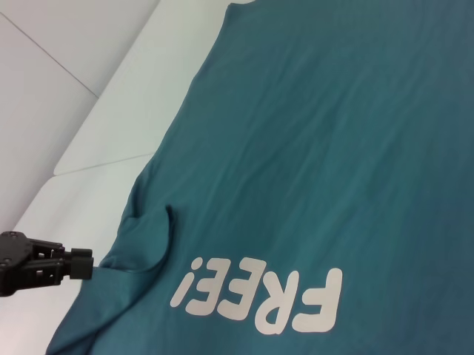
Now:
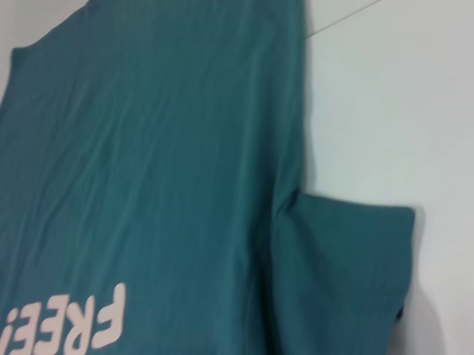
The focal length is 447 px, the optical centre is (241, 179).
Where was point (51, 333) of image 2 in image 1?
[241, 295]
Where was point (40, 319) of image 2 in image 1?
[229, 277]
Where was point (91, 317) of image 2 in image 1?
[294, 294]
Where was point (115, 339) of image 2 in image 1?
[326, 330]
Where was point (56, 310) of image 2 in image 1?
[249, 273]
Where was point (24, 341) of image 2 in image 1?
[207, 294]
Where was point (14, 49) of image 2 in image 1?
[231, 4]
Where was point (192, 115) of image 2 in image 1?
[461, 99]
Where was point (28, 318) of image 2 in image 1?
[215, 272]
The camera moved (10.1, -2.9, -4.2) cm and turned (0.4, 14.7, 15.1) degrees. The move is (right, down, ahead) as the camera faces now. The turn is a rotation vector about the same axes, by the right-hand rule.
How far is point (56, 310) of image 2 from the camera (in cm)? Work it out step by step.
In image 1: (249, 273)
Lens distortion: small
Corrected for the turn = (249, 273) rotated by (-0.4, -14.7, -15.1) degrees = (159, 288)
Parallax in x = 159 - 56 = 103 px
Pixels from centre = 159 - 241 = -82 px
Depth = (focal length * move right - pixels from centre * move ahead) / parallax = (447 * 10.1 - (-82) * (-4.2)) / 103 = (4514.7 - 344.4) / 103 = 4170.3 / 103 = 40.5 cm
